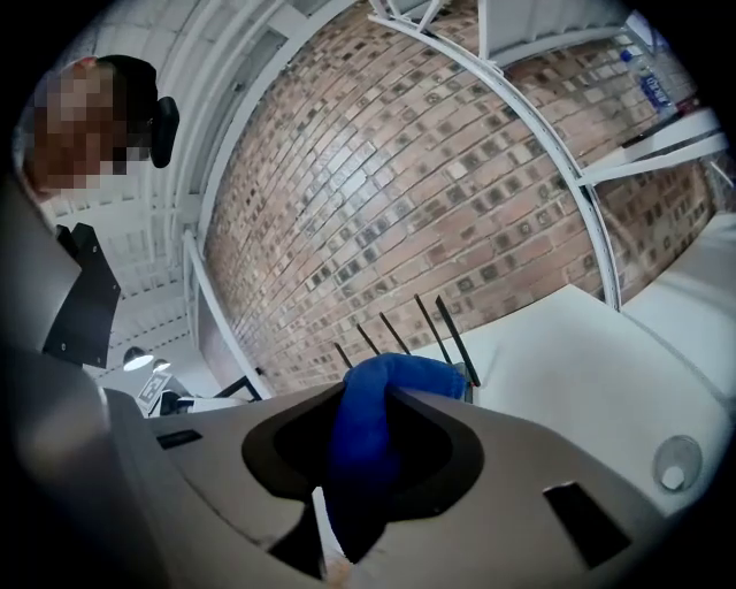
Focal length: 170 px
**distance from camera to the point at (221, 229)?
[A] 56.8 centimetres
[B] 113.7 centimetres**
B

**Estimate how far from the lens the point at (367, 357) is.
[A] 77.9 centimetres
[B] 161.6 centimetres**
A

**Which sits further from the lens, the point at (223, 209) or the point at (339, 425)?
[A] the point at (223, 209)
[B] the point at (339, 425)**
A

**farther from camera: the point at (232, 238) than the point at (242, 329)?
[A] No
[B] Yes**
A

**Find the distance between the point at (269, 315) and the camera.
[A] 49.7 centimetres
[B] 108.5 centimetres
[C] 160.5 centimetres
[D] 73.4 centimetres**
B

**How much is the distance from the point at (269, 315) to the point at (221, 229)?
[A] 87.5 centimetres
[B] 43.6 centimetres
[C] 21.7 centimetres**
A

